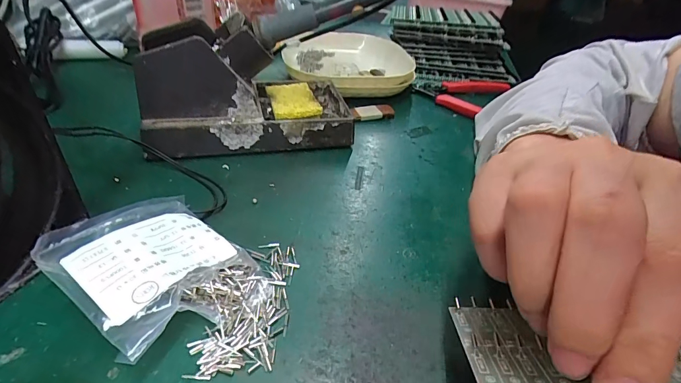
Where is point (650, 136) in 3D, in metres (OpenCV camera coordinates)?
(0.234, -0.042, 0.280)

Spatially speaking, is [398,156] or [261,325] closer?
[261,325]

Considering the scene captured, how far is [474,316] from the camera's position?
0.553ft

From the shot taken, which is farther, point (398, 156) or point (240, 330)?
point (398, 156)

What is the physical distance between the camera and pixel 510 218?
0.120 metres

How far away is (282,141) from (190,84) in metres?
0.076

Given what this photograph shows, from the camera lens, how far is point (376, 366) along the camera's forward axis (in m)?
0.171

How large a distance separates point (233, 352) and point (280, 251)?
6.2 cm

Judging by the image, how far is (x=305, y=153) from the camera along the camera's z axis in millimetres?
300

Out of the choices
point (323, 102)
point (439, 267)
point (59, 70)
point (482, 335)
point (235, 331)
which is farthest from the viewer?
point (59, 70)

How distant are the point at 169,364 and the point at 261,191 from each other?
12.3cm

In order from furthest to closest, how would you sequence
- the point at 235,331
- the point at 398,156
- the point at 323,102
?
the point at 323,102 → the point at 398,156 → the point at 235,331

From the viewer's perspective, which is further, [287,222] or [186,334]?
[287,222]

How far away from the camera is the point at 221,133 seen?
273mm

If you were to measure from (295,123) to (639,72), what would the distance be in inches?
10.24

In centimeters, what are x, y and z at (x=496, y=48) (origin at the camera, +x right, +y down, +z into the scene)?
(19.2, -17.6, 45.6)

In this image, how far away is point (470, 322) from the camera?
164 mm

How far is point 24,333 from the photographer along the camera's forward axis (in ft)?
0.544

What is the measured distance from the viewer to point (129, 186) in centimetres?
24.8

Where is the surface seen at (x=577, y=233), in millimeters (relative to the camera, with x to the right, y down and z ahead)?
(68, 12, 106)

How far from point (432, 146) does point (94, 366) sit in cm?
28.0

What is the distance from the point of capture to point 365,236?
0.772 ft

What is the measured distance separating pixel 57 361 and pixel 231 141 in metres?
0.168
